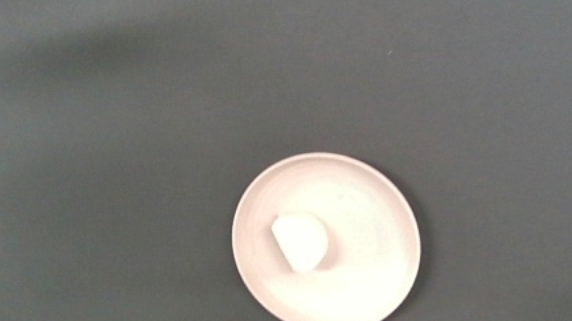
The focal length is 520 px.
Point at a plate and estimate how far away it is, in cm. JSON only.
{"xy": [372, 264], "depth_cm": 54.2}
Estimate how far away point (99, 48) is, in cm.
52.2
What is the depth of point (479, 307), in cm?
55.5
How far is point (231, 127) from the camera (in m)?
0.53
